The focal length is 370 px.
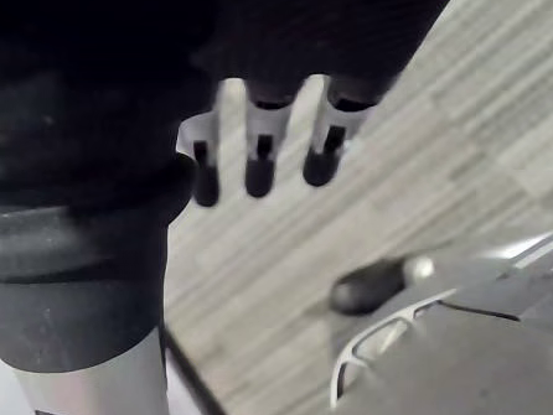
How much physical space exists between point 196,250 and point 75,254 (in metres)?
0.614

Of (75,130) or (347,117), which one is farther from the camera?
(347,117)

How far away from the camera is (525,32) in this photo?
23.67 inches

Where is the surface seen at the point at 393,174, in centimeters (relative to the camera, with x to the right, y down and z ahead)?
(17.6, -4.8, 60.4)

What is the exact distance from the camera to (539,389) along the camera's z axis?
11.3 cm

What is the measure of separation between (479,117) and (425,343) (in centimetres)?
51.4

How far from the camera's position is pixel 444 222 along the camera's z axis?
0.575m

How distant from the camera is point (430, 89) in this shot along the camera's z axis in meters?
0.617

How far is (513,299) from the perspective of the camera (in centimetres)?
17.4

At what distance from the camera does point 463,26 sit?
0.625 m

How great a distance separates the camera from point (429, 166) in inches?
23.44

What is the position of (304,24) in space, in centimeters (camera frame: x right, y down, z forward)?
(0.4, -3.1, 6.9)

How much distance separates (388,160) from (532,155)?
18.2 centimetres

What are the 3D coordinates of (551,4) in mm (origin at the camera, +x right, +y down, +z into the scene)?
(381, -282, 599)

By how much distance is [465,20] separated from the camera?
626 millimetres

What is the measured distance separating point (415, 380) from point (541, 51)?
0.610m

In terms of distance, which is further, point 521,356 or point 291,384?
point 291,384

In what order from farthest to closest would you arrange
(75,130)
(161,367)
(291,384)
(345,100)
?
(291,384)
(345,100)
(161,367)
(75,130)

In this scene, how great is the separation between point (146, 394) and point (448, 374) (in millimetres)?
115

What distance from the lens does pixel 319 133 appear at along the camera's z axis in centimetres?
15.1

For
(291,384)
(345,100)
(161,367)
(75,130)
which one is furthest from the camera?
(291,384)

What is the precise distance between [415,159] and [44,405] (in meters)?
0.605
